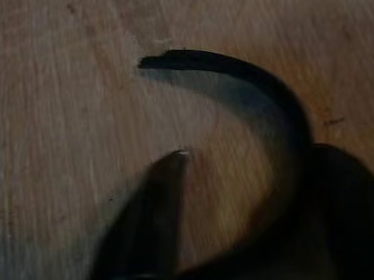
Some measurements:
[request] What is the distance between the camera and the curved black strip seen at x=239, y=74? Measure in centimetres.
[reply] 11 cm.
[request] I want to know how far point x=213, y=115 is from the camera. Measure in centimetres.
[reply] 11 cm.
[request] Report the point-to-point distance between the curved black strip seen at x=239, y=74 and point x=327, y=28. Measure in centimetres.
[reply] 3 cm.
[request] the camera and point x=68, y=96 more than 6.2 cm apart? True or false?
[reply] True.
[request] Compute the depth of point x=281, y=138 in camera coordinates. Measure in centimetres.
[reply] 11 cm.
